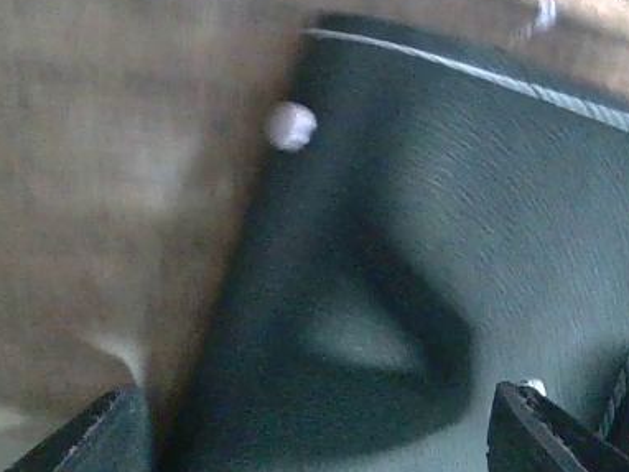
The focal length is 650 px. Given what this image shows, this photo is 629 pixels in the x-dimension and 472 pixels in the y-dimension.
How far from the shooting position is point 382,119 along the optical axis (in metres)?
0.096

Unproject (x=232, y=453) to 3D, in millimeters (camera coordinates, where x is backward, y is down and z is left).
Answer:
(-104, 34, 13)

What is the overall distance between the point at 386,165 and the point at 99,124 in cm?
4.2

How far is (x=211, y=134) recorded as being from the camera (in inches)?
3.56

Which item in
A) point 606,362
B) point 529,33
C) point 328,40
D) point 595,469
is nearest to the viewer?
point 595,469

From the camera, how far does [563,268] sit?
0.124 m

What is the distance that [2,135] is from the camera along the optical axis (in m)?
0.077

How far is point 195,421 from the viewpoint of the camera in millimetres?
103

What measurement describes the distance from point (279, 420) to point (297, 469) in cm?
1.0

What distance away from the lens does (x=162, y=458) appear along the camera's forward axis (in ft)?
0.344

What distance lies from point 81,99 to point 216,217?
26 mm

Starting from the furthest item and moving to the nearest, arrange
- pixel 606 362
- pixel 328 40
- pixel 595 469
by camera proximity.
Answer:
pixel 606 362
pixel 328 40
pixel 595 469

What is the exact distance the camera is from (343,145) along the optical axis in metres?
0.095

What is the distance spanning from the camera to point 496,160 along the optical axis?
10.8cm

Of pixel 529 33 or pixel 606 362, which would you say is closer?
pixel 529 33

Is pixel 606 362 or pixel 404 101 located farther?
pixel 606 362

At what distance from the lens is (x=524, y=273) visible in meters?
0.119

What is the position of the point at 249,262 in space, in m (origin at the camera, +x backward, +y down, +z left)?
(-0.098, 0.004, 0.010)

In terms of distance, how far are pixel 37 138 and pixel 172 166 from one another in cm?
1.8

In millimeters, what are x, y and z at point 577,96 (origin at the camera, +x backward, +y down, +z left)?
(-115, -25, -48)

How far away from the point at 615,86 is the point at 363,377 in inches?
3.15

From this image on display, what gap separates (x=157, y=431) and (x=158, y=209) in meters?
0.037

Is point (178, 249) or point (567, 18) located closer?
point (178, 249)
